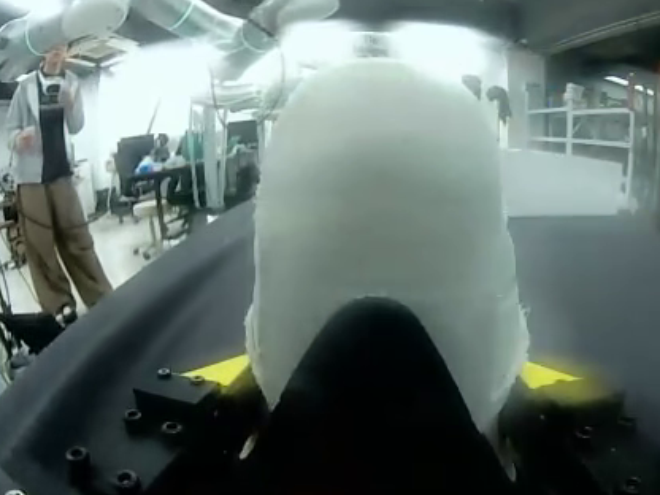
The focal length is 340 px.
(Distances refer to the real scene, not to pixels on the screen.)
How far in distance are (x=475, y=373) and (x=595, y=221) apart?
50.2cm

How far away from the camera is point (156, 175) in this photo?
1.940 metres

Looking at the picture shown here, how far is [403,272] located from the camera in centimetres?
7.0

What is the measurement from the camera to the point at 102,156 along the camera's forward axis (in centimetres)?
436.0

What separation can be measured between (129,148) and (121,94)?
2.969 feet

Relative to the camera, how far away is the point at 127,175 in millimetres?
4336

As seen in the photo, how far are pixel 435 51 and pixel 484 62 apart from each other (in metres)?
0.813

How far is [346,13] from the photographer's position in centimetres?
399.4

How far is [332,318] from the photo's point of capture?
7.3 cm

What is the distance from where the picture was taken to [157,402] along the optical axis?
0.234 feet

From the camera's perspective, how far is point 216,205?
225.3 cm

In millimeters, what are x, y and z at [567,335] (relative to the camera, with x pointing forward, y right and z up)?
(152, 133, -53)

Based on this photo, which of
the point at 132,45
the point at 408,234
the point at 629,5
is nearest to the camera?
the point at 408,234

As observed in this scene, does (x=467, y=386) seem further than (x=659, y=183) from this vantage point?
No

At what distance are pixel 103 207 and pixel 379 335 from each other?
590.8 cm

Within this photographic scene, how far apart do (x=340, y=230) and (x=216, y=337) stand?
14.1 cm

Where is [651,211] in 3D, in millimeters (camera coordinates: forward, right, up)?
(2166, 3152, 336)

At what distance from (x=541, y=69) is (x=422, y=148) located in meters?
5.953

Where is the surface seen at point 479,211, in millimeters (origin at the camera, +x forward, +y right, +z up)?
(71, 34, 8)

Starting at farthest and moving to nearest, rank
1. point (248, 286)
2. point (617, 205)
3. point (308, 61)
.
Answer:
point (308, 61)
point (617, 205)
point (248, 286)

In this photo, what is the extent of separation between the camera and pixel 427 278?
0.231 ft

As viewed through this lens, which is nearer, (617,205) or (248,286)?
(248,286)

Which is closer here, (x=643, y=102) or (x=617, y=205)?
(x=617, y=205)
